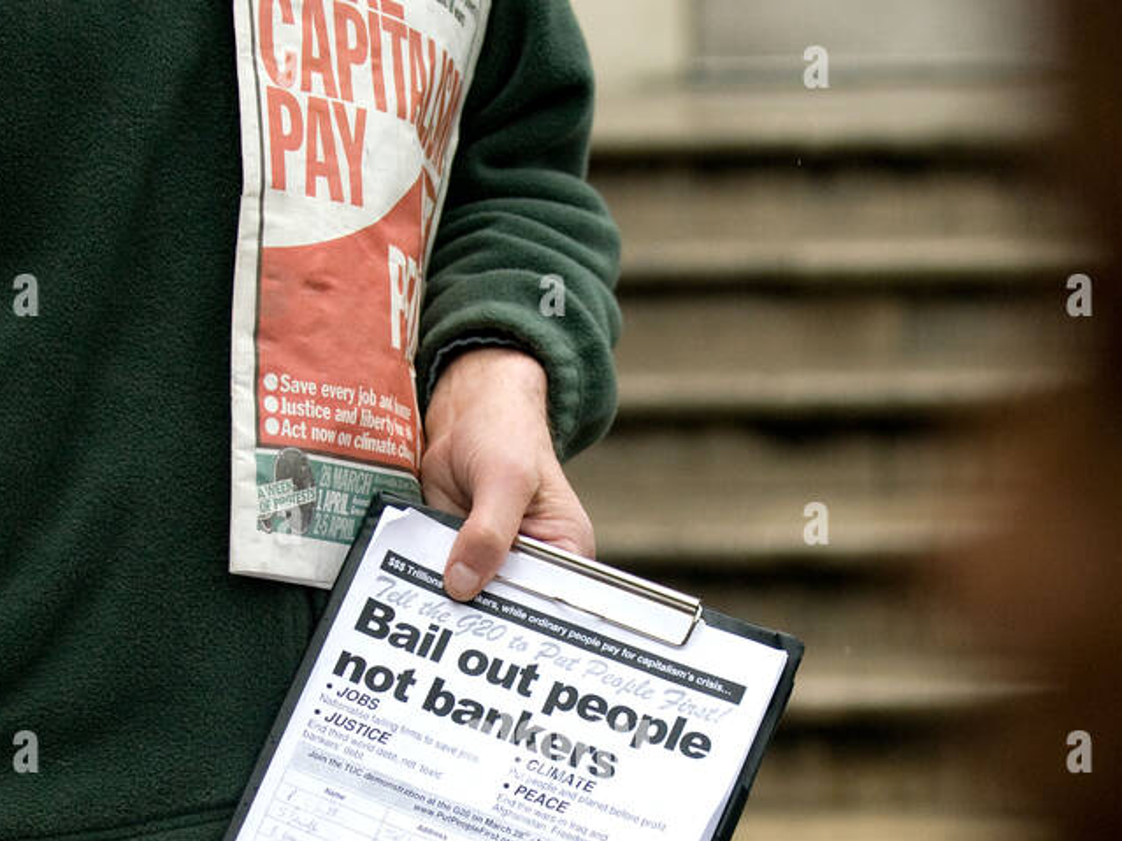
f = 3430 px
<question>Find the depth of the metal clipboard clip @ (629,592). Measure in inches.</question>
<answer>67.4 inches</answer>
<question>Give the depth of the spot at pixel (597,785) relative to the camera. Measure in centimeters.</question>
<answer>168.9 centimeters</answer>
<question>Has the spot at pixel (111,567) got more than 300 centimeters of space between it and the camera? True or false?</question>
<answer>false</answer>
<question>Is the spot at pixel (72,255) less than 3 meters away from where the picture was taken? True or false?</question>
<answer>true</answer>
